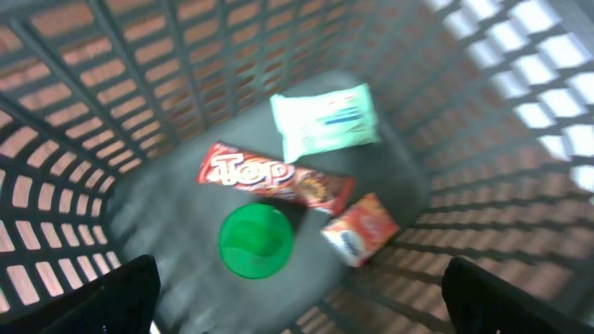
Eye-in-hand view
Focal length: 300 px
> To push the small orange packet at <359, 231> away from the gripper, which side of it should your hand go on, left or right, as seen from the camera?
left
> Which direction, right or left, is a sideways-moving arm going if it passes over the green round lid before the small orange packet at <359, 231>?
right
